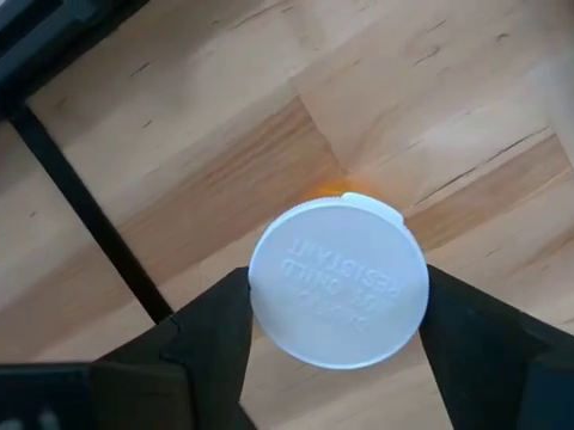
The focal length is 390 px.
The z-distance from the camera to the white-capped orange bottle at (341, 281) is 96 millimetres.
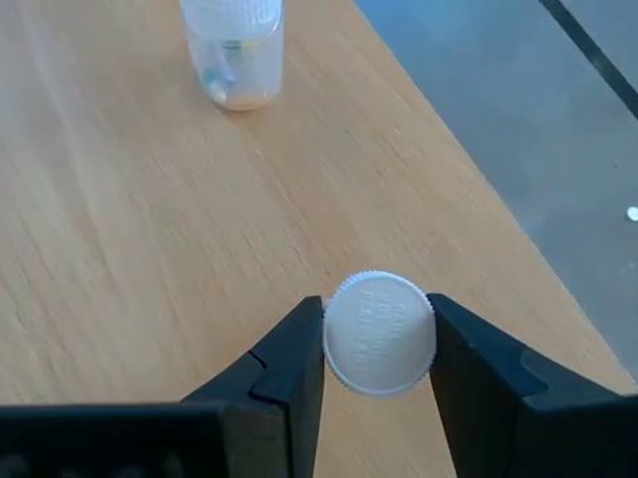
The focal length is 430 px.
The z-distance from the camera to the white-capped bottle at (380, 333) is 94 millimetres.
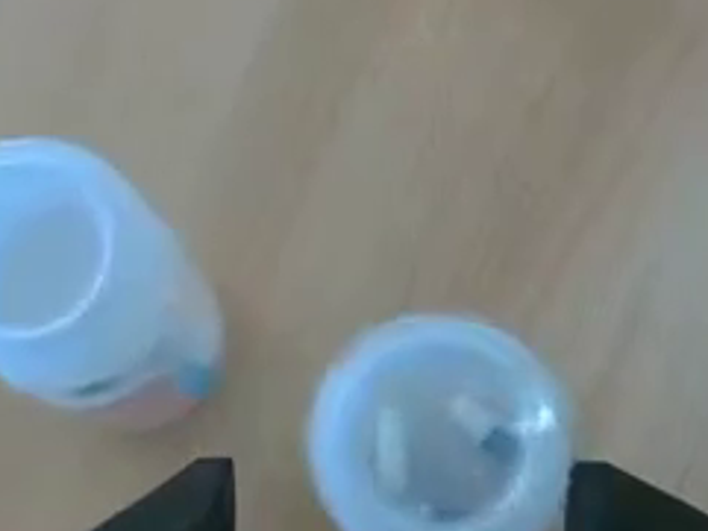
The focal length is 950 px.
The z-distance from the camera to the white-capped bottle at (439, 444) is 167 millimetres.
